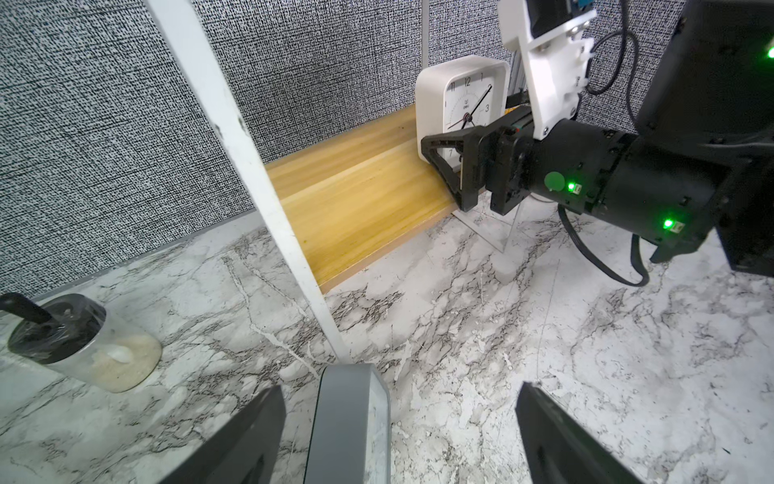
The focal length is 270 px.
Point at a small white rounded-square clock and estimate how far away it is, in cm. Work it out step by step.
Location: (460, 93)
Edge pixels: (416, 120), (508, 65)
Apparent span = √((508 − 416)² + (120 − 65)²) = 107 px
Actual span ≈ 9.6 cm
Depth = focal length × actual span ÷ apparent span = 270 × 9.6 ÷ 107 = 24.2 cm
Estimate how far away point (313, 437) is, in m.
0.20
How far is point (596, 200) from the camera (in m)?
0.18
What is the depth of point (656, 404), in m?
0.28
